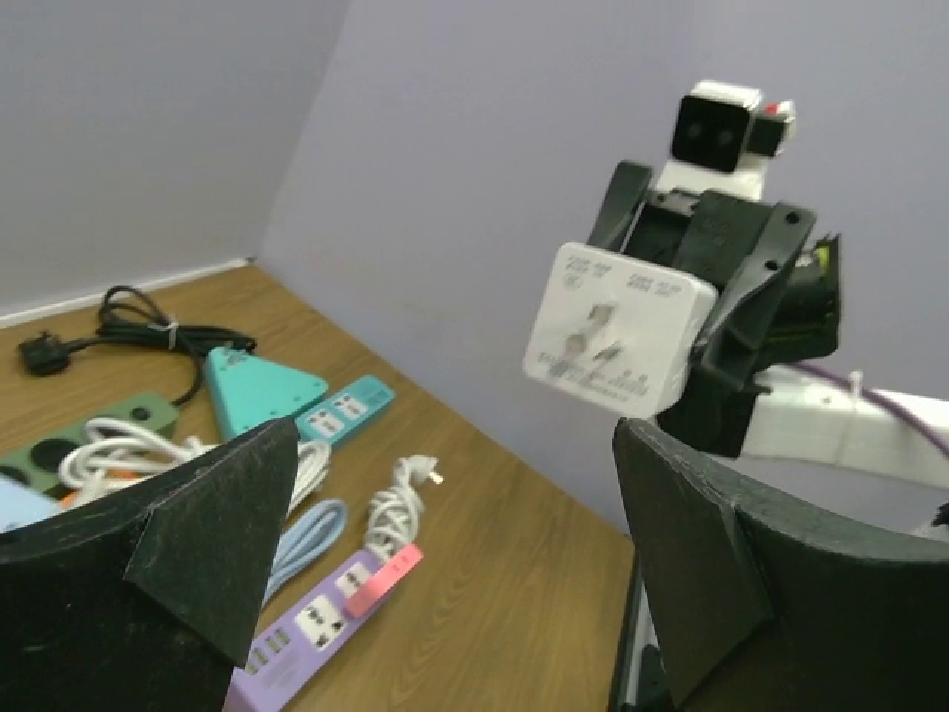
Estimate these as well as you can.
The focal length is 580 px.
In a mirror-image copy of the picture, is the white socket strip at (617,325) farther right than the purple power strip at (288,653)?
no

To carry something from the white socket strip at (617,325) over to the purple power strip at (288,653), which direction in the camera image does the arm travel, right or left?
left

